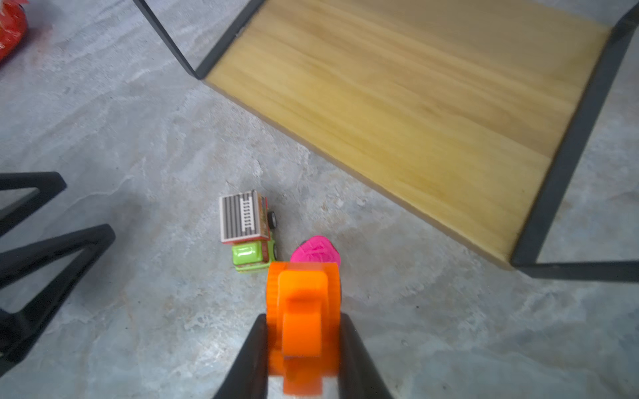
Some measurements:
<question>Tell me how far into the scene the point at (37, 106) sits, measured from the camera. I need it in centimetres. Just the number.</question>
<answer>24.4</answer>
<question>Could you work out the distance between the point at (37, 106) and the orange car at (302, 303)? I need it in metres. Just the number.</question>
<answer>0.357</answer>
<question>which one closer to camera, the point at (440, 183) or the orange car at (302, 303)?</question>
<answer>orange car at (302, 303)</answer>
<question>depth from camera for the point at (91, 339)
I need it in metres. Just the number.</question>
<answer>0.173</answer>
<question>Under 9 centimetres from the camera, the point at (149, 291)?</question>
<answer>No</answer>
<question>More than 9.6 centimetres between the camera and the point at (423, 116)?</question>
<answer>Yes</answer>
